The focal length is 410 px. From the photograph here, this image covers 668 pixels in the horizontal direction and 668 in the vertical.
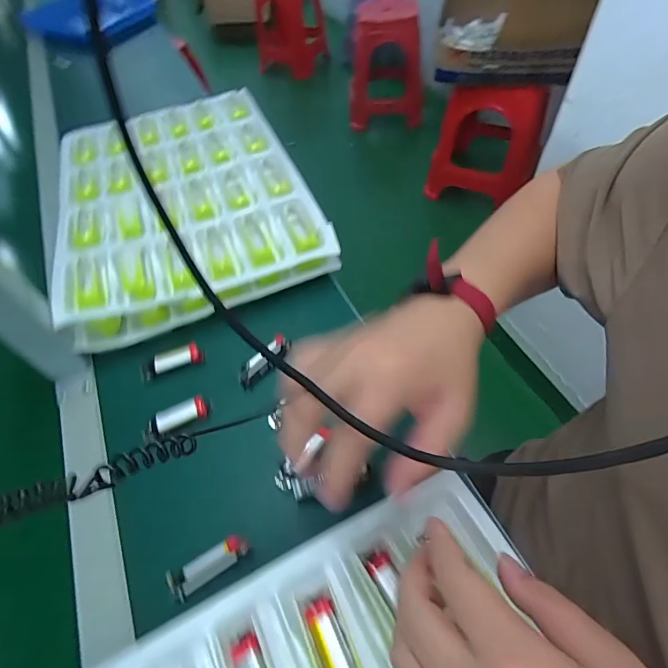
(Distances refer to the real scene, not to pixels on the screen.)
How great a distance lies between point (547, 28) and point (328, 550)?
58.31 inches

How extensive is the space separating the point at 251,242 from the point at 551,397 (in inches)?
42.06

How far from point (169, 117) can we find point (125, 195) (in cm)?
24.4

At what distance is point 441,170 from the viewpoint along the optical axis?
167.8 centimetres

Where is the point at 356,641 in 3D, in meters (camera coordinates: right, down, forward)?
(0.015, 0.200, 0.258)

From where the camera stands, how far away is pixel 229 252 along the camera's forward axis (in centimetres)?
50.7

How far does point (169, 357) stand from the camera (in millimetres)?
440

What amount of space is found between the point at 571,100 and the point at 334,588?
923mm

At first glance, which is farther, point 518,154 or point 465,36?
point 518,154

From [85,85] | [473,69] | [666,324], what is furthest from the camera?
[473,69]

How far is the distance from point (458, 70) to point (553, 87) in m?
0.346

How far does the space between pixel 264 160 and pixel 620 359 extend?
496 millimetres

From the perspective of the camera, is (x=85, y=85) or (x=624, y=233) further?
(x=85, y=85)

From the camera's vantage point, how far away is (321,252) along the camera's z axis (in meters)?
0.472

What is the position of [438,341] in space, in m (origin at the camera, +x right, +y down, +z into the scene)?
(0.067, 0.005, 0.261)

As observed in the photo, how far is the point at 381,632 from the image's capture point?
0.259 m

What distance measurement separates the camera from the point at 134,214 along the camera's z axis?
53.5cm

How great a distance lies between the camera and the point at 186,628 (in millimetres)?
267

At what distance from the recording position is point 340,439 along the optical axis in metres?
0.224

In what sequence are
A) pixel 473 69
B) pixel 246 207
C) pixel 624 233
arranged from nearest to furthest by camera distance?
pixel 624 233
pixel 246 207
pixel 473 69

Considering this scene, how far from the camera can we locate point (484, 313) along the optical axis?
27.7 cm

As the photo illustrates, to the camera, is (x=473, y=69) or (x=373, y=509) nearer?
(x=373, y=509)

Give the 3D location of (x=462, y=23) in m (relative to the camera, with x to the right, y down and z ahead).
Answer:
(0.460, -1.107, 1.492)
